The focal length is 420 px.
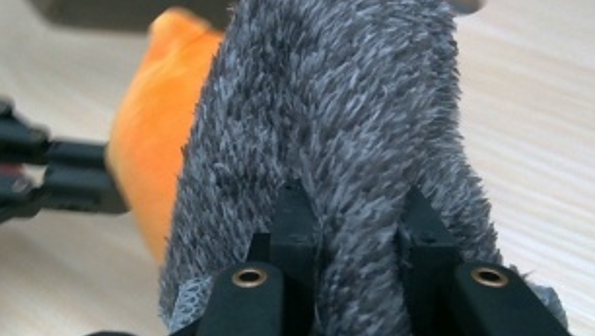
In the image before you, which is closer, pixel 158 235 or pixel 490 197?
pixel 158 235

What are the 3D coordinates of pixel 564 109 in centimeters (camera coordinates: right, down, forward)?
(19.2, -4.2, 29.8)

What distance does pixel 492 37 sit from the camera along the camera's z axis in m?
0.347

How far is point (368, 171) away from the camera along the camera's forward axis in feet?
0.273

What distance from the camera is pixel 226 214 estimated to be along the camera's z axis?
98 millimetres

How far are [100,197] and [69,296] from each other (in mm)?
76

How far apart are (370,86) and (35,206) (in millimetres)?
161

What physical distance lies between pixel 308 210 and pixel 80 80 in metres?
0.303

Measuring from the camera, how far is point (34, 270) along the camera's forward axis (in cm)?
23.7

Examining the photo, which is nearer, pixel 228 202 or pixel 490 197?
pixel 228 202

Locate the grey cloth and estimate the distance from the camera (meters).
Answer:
[345,115], 0.087 meters

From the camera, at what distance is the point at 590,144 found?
0.279 metres

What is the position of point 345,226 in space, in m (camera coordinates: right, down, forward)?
(0.009, 0.011, 0.081)

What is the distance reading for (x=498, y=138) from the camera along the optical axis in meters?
0.284

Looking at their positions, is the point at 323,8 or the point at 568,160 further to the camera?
the point at 568,160

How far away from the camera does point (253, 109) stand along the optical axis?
0.097 metres

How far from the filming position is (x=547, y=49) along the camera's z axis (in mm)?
337
